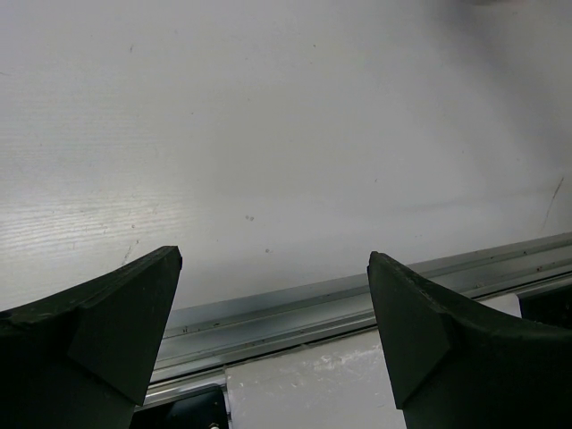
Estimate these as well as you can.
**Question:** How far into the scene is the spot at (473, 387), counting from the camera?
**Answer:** 70 mm

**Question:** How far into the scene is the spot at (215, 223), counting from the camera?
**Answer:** 366 mm

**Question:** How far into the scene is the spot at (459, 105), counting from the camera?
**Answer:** 474 mm

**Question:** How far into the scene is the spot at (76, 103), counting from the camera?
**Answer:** 334 mm

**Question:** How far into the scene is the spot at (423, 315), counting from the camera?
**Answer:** 94 mm

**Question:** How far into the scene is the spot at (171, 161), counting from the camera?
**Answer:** 356 mm

